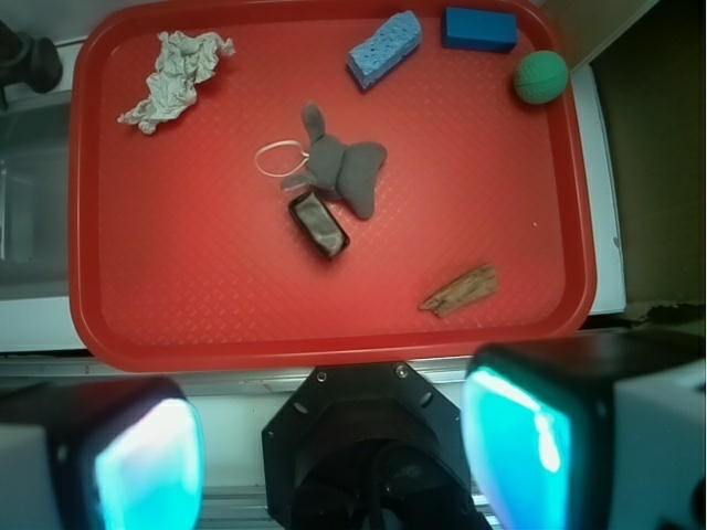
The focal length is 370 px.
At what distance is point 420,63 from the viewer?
0.282 metres

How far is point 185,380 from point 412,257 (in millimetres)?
196

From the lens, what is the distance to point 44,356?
0.283m

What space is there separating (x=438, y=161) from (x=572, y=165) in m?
0.102

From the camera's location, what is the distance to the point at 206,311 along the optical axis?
27.3cm

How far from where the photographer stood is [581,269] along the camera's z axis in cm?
26.7

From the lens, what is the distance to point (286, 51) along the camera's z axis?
0.284 m

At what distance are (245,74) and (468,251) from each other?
223 mm

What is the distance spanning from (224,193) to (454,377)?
0.728 ft

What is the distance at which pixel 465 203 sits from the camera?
0.914ft

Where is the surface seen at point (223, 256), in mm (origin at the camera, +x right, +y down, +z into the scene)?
(-85, -10, 275)

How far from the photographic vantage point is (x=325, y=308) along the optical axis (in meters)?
0.273

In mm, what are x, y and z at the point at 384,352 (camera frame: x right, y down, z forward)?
(35, 58, 258)

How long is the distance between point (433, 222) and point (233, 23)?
0.747 ft

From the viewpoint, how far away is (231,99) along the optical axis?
28.2 cm

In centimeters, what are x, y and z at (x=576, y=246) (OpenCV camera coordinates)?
(18.3, -1.8, 26.9)

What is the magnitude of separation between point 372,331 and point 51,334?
0.856 feet

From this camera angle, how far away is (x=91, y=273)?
26.9cm
